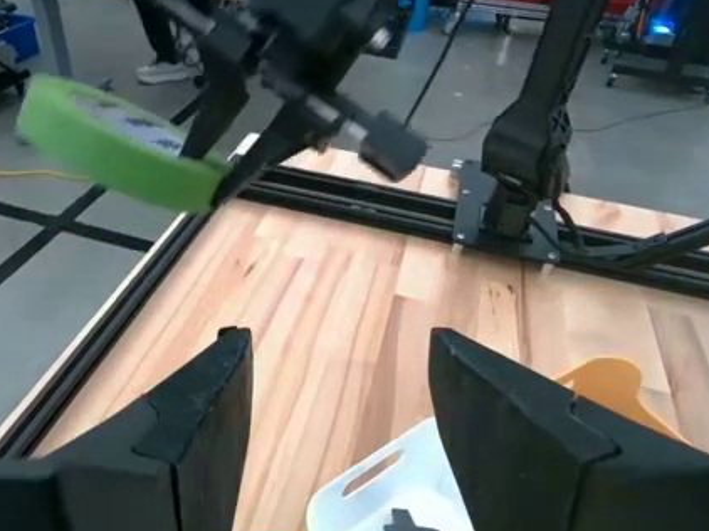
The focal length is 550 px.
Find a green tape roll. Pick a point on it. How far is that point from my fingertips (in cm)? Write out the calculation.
Where the fingertips would meet: at (345, 357), depth ≈ 11.0 cm
Green tape roll: at (83, 125), depth ≈ 25.0 cm
Ahead = object depth − fingertip depth = 25.0 − 11.0 = 14.0 cm
Right of the fingertips ≈ -10.8 cm
Down from the fingertips ≈ -8.2 cm
Straight-line distance = √(ahead² + right² + down²) = √(14.0² + (-10.8)² + (-8.2)²) = 19.5 cm
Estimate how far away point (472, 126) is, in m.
2.902
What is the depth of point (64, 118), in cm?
25.0
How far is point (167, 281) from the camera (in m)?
0.610
